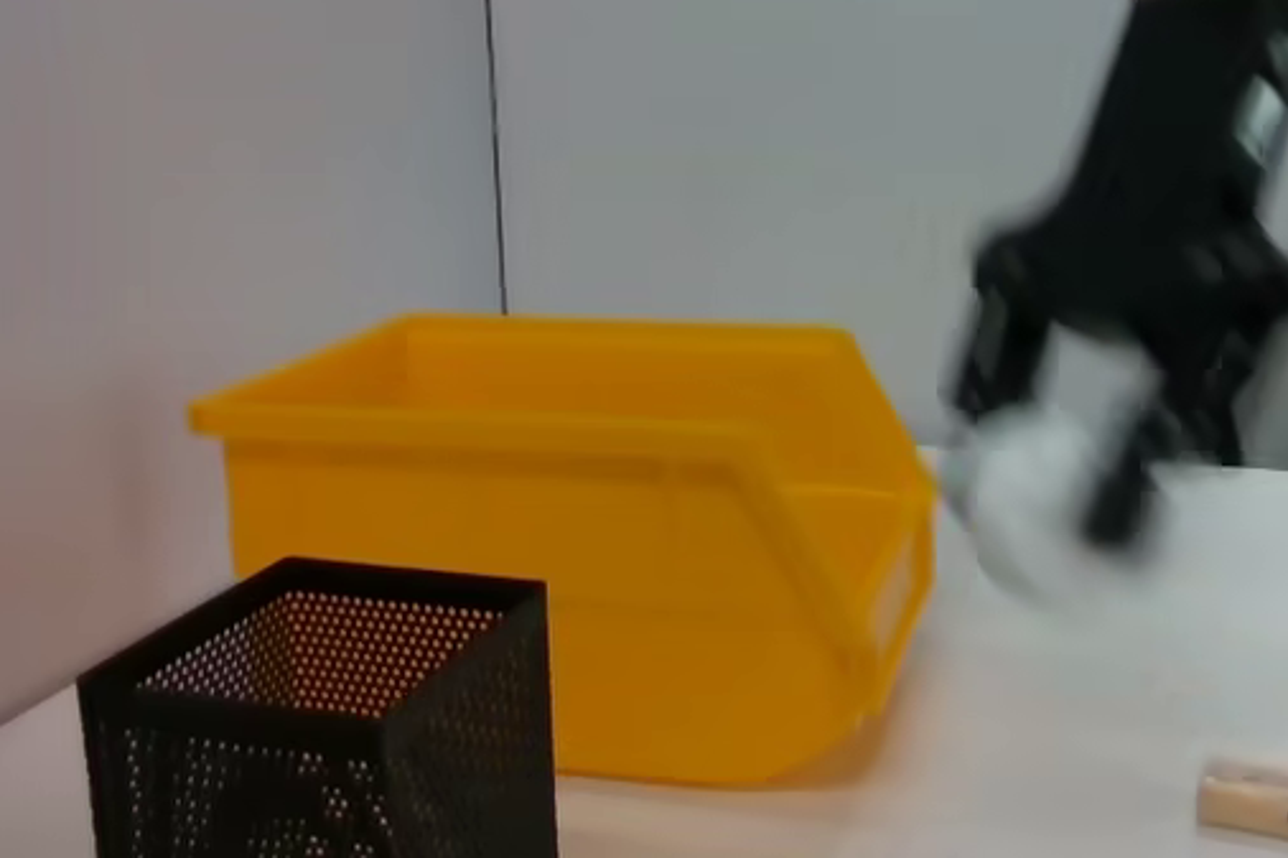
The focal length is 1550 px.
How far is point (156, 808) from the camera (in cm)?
32.0
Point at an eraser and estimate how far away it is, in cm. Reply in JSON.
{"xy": [1261, 800], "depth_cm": 45.1}
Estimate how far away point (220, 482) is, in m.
0.67
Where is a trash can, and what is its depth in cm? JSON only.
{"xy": [589, 505], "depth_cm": 46.8}
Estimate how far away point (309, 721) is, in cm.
30.6
